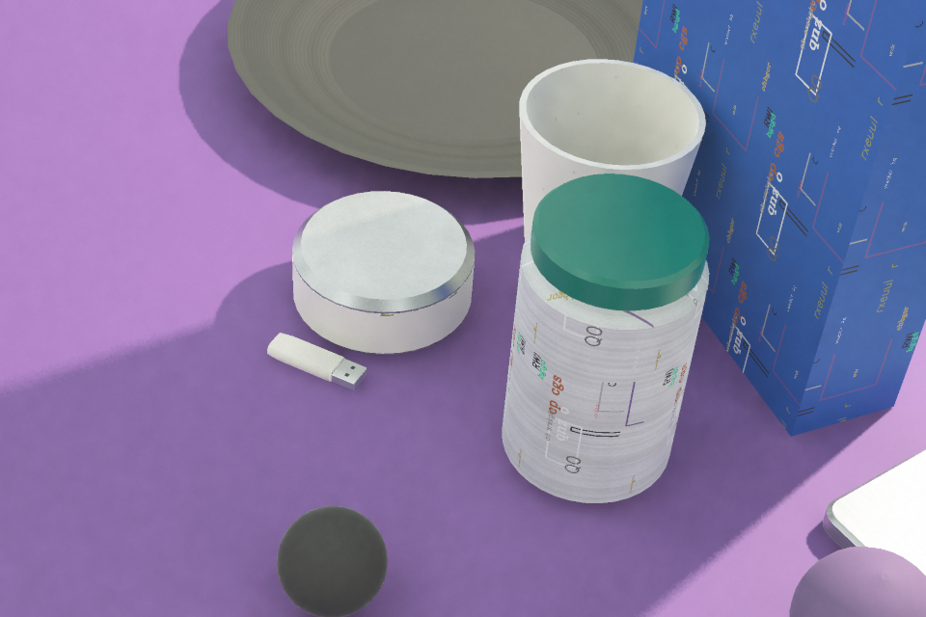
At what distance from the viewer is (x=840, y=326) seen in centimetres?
63.5

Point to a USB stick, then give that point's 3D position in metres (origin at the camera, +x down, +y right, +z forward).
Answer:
[316, 361], at (0.024, -0.066, 0.685)

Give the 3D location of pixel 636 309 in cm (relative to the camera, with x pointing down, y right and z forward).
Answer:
(0.1, 6.4, 56.4)

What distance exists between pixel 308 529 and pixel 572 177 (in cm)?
19.0

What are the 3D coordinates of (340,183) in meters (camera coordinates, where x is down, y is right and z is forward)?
(-0.065, -0.064, 0.791)

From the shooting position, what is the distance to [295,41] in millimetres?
867

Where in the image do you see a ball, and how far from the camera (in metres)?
[332,561], 0.565 metres

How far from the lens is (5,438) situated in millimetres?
651

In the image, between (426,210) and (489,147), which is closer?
(426,210)

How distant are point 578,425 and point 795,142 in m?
0.15

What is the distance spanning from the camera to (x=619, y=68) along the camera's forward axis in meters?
0.70

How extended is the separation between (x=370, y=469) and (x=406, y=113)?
254 millimetres

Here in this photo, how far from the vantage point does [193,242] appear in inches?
29.54

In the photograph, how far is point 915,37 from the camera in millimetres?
534

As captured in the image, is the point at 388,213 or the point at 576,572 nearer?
the point at 576,572

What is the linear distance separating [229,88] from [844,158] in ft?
1.26

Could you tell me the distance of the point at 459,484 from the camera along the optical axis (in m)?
0.65

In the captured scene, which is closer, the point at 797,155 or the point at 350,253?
the point at 797,155

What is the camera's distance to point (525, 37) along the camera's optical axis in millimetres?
895
